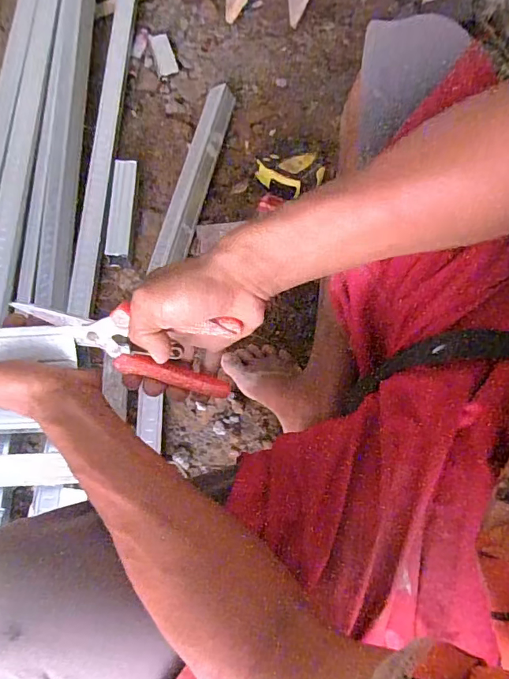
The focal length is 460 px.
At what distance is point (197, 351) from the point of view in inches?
14.73

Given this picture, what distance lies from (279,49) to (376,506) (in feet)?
3.048

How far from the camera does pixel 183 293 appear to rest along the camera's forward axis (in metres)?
0.299

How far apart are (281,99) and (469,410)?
76.4cm

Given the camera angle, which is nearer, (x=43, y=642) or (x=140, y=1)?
(x=43, y=642)

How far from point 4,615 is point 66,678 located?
5.3 cm

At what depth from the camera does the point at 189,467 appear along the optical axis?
24.75 inches

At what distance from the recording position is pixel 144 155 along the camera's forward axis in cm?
82.7

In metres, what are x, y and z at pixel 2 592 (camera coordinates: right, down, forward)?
(-0.148, 0.149, 0.251)

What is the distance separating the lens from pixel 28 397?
325mm

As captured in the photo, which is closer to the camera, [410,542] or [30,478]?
[410,542]

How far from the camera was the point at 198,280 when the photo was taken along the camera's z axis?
0.987 ft

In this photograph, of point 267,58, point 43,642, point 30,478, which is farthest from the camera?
point 267,58

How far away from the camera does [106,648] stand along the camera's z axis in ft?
0.828

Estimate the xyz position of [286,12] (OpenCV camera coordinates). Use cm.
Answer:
(5.9, -63.2, 98.3)

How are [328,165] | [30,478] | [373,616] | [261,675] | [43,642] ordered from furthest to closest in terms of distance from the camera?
[328,165] > [30,478] > [373,616] > [43,642] > [261,675]

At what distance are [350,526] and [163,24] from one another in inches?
39.57

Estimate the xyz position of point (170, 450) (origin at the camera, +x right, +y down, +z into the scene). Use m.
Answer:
(-0.119, 0.158, 0.632)

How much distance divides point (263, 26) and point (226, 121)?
270mm

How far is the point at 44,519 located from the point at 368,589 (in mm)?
226

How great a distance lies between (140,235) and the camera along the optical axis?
0.774m

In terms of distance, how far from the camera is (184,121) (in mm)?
887

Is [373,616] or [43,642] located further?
[373,616]
